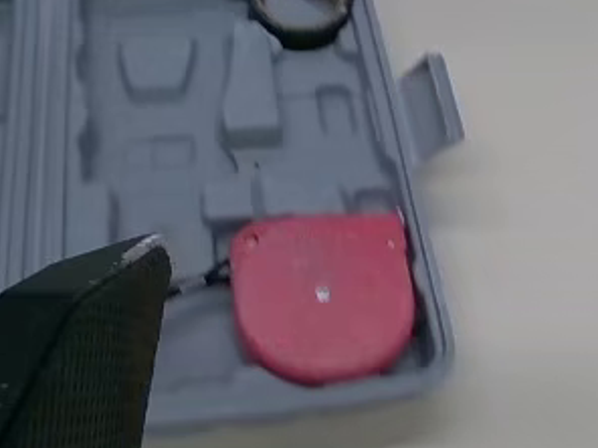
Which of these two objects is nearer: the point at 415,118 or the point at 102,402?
the point at 102,402

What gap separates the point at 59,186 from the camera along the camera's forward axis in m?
0.27

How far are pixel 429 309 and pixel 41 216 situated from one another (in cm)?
12.5

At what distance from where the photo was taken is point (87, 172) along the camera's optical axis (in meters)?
0.28

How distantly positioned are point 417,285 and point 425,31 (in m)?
0.13

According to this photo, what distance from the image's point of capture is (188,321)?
0.824 ft

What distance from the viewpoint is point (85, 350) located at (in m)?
0.08

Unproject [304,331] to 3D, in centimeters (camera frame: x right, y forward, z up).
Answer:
(0.2, 23.8, -3.2)

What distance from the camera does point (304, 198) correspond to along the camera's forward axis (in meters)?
0.27

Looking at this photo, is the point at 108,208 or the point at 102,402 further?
the point at 108,208

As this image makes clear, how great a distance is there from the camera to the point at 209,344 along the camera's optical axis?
0.812 feet

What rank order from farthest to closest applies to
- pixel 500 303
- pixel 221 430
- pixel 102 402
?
pixel 500 303 → pixel 221 430 → pixel 102 402

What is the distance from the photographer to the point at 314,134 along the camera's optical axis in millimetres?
287

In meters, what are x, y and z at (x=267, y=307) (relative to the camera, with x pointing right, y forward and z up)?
(-0.009, 0.241, -0.025)

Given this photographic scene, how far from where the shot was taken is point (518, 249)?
0.922 feet

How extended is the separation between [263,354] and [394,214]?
2.54 inches

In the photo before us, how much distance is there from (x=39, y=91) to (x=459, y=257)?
15.8cm

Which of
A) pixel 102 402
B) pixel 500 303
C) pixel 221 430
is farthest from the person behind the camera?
pixel 500 303

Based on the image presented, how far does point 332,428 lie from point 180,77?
0.461 feet

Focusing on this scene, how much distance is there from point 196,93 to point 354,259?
0.09 metres

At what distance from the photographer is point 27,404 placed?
6.5 cm

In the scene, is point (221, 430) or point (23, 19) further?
point (23, 19)

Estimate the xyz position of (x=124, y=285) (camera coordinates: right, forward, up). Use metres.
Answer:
(-0.018, 0.087, -0.007)
